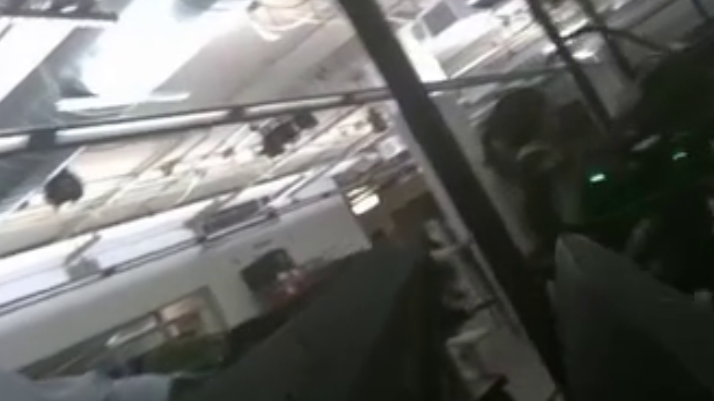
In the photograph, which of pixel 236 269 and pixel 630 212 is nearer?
pixel 630 212

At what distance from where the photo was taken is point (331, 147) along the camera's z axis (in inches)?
206.30

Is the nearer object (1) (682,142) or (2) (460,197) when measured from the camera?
(1) (682,142)

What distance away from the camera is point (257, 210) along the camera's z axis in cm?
514.5

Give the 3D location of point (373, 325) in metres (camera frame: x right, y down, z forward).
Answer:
(0.002, 0.013, 0.074)

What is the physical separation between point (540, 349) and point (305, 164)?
445.8cm

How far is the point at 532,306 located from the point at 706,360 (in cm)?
79.2

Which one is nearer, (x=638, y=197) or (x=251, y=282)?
(x=638, y=197)

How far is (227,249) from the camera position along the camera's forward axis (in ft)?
16.582

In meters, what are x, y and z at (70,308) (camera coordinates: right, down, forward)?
(-1.825, 0.683, 4.810)

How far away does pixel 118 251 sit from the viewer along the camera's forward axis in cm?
494.1

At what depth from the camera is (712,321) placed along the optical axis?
7.0cm

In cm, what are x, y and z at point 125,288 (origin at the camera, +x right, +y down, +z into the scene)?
(-151.2, 57.1, 489.0)

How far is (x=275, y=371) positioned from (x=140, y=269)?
5092mm

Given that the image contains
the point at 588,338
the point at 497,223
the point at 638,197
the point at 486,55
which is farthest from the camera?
the point at 486,55

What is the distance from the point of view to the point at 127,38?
320.0cm

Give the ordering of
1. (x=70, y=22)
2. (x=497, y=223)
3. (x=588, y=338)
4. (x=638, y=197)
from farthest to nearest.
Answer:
(x=70, y=22) → (x=497, y=223) → (x=638, y=197) → (x=588, y=338)

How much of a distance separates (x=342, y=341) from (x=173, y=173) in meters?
5.183

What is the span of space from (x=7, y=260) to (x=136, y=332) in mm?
934

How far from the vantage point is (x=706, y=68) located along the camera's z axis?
625mm

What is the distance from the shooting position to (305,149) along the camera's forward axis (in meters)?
5.235

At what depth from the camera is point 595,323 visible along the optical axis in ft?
0.293

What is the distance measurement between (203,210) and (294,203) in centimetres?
63.1
